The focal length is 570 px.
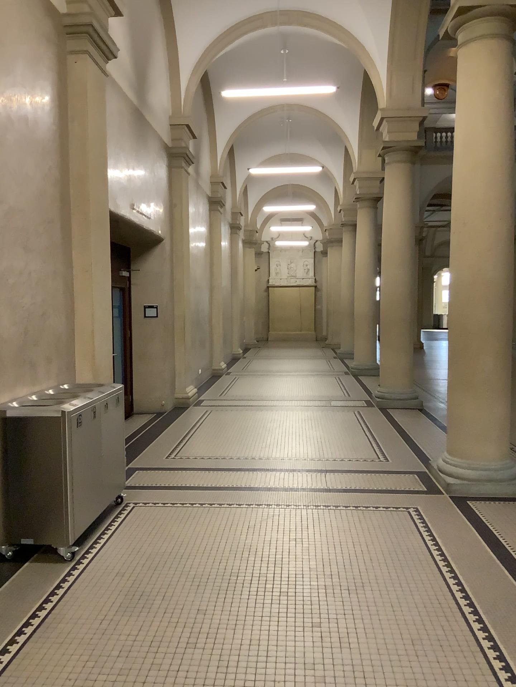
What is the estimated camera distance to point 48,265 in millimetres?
4637

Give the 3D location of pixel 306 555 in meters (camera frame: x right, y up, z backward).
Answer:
(0.32, -1.43, -3.73)

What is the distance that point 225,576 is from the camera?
3.44 metres

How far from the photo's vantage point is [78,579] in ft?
11.2

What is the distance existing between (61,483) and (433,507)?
9.28ft

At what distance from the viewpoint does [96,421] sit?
411 centimetres

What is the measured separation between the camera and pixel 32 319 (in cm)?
437

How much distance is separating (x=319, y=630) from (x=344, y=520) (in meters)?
1.47

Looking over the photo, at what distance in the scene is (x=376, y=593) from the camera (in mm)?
3234

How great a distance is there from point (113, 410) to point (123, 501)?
89 cm

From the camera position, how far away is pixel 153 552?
378cm

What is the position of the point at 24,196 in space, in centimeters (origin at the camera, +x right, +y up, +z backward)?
(-171, 103, -420)

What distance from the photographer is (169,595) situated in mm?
3232

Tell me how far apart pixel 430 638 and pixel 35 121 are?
4.24 metres

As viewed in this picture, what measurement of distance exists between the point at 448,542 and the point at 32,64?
4539 millimetres

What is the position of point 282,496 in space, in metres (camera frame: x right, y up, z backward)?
(0.21, -1.36, -4.83)

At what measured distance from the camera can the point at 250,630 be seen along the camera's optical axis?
288cm
